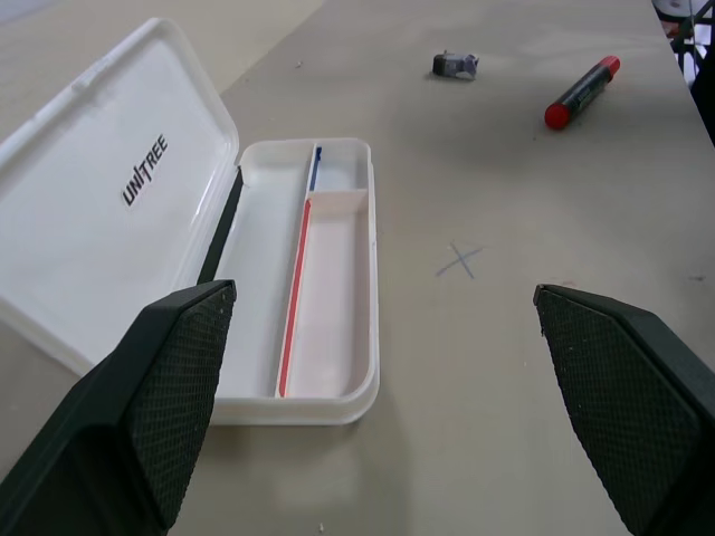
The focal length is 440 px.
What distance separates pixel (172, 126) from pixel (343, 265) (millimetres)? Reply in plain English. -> The 3D distance between pixel (172, 126) and pixel (343, 265) comes to 117 mm.
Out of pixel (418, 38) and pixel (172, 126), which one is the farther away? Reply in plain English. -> Between pixel (172, 126) and pixel (418, 38), the one that lies farther from the camera is pixel (418, 38).
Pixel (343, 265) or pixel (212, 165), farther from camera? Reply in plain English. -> Of the two, pixel (343, 265) and pixel (212, 165), the farther is pixel (212, 165).
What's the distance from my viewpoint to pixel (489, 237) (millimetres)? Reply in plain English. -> The range from the camera to pixel (489, 237) is 244 mm.
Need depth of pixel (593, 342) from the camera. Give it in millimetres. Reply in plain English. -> The z-distance from the camera to pixel (593, 342) is 81 mm.
